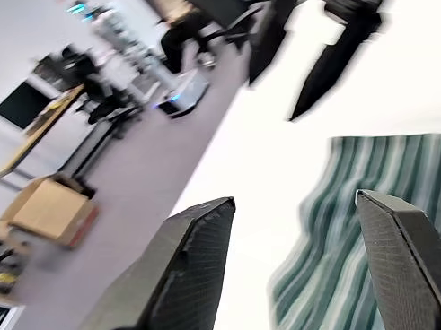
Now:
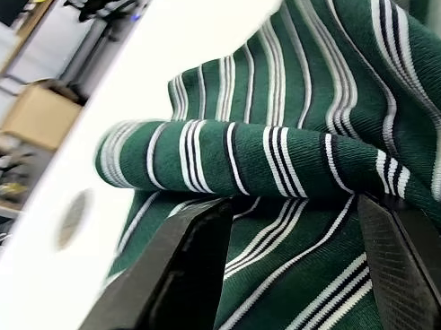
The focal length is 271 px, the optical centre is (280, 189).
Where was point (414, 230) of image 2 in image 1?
on the gripper
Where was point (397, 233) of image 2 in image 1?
on the gripper
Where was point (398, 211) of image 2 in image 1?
on the gripper
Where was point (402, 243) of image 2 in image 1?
on the gripper
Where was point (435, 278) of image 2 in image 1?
on the gripper
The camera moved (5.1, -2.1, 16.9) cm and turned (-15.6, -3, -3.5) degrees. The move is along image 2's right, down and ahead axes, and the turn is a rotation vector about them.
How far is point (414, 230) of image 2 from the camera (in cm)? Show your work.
In image 1: it moves with the camera, so can't triangulate
Depth by eye ~ 6.7 cm
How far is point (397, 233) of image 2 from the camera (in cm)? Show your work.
In image 1: it moves with the camera, so can't triangulate
Depth by eye ~ 6.7 cm
